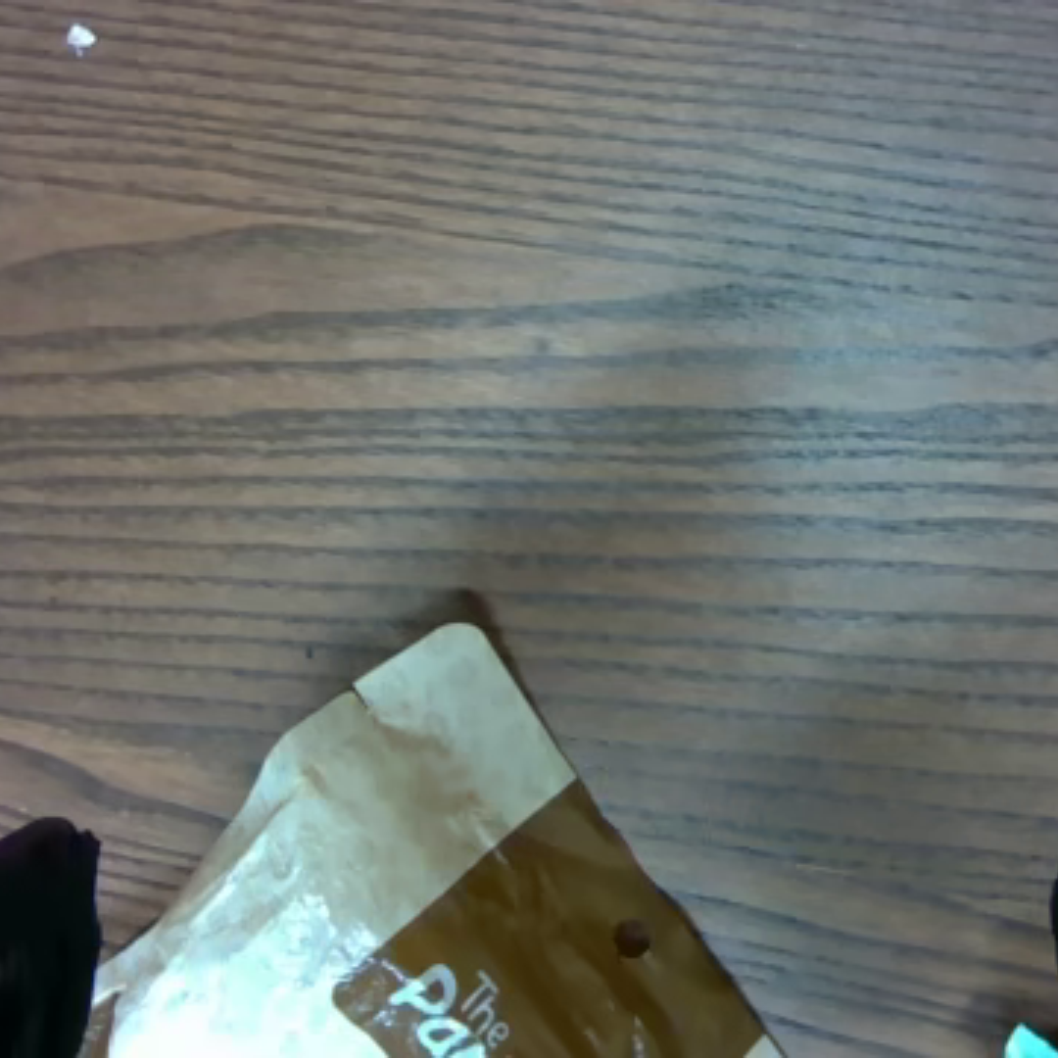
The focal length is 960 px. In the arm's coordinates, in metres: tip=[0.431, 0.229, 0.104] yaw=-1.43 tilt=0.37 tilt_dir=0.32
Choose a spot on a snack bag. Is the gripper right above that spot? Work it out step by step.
Snack bag: pixel (421, 912)
Going straight down, the gripper lands at: (636, 656)
Offset right in the picture ~ -0.041 m
Offset up in the picture ~ -0.047 m
Picture right, in the arm's axes = (cos(yaw), sin(yaw)) = (cos(-1.43), sin(-1.43)) = (0.140, -0.990)
Picture up, in the arm's axes = (-sin(yaw), cos(yaw)) = (0.990, 0.140)
Move = offset right * picture right + offset up * picture up = -0.041 * (0.140, -0.990) + (-0.047) * (0.990, 0.140) = (-0.052, 0.034) m
Goal = tip + move = (0.431, 0.229) + (-0.052, 0.034) = (0.379, 0.263) m
Distance to move = sqrt((-0.052)**2 + 0.034**2) = 0.062 m
Lined up (within 0.02 m)? 0.062 >= 0.02, so no
